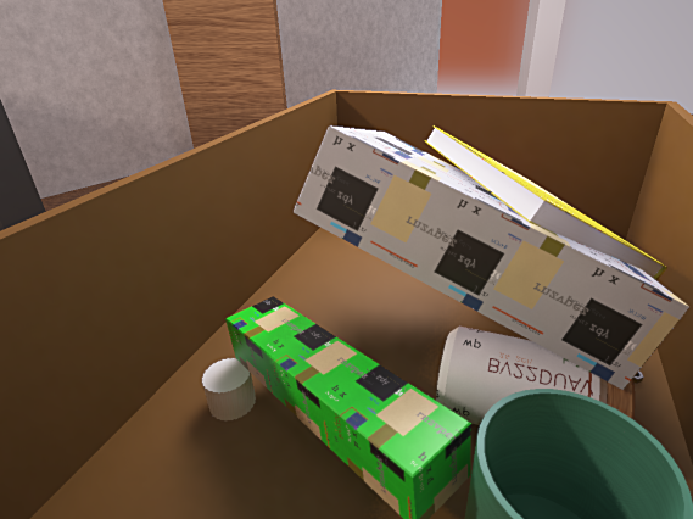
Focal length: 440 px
Tell me the distance from the viewpoint to the box at pixel (357, 408). (Unit: centimetres) Leave out the unit.
Answer: 23.4
What's the range from the camera to the book at pixel (538, 206) (centimetres)? Leave out the unit.
Answer: 26.0
How far would I have to move to get from the book at pixel (538, 206) to the cap at pixel (228, 389) in a straight line (centimetres)? Leave out the unit.
Answer: 24.3
camera to the cap at pixel (228, 389) distance pls
(Unit: centimetres) Leave out the unit.
Answer: 32.1
Tell me how far into the scene the surface at (573, 383) sits, measured from the camera. (Unit: centimetres) Leave out the unit.
Answer: 27.1
